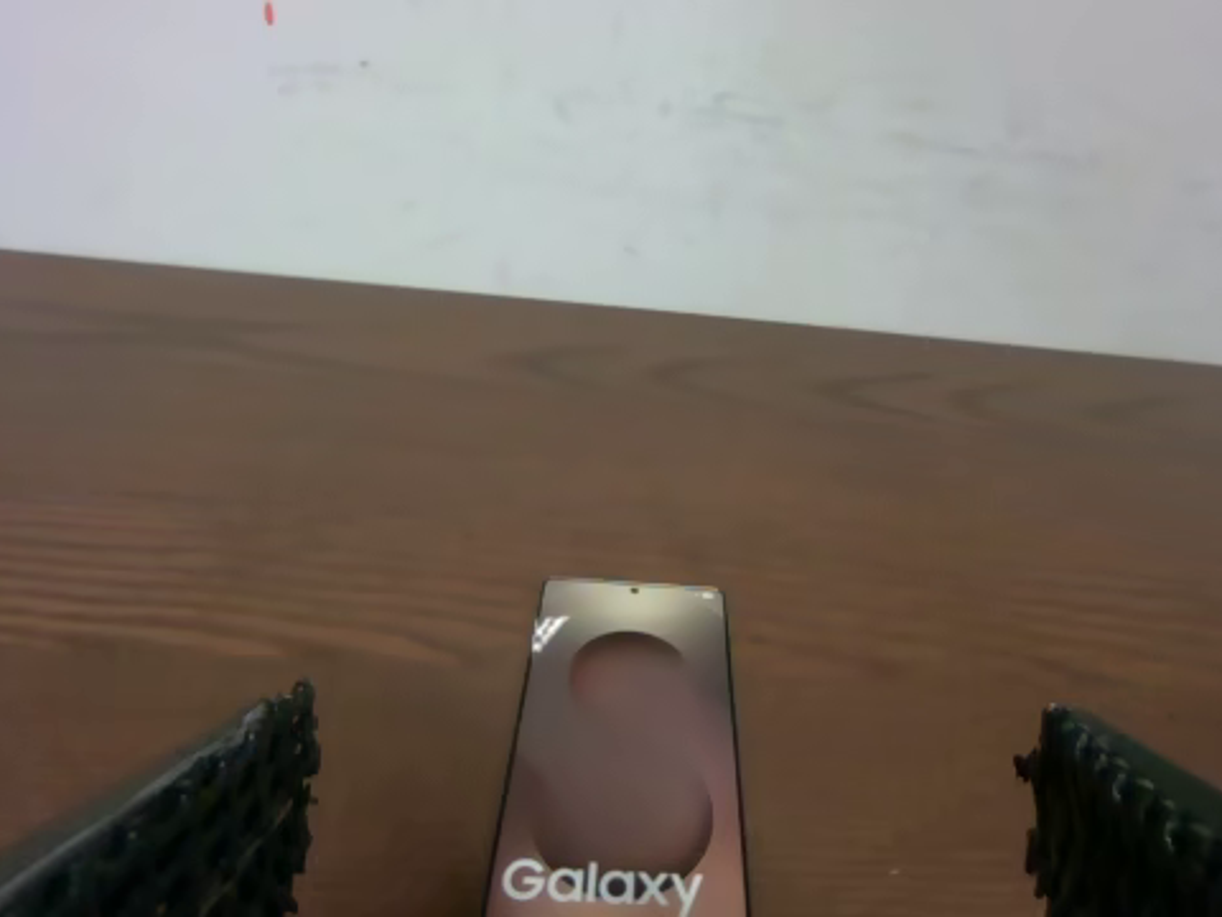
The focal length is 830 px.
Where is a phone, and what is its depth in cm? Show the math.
Pixel: (619, 816)
Edges: (512, 747), (737, 747)
Apparent size = 737 - 512 = 225 px
Actual size: about 7.6 cm
Depth = focal length * actual size / apparent size = 830 * 7.6 / 225 = 28.0 cm
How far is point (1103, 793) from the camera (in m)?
0.080
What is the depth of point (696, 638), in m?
0.324
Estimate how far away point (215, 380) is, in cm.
45.1
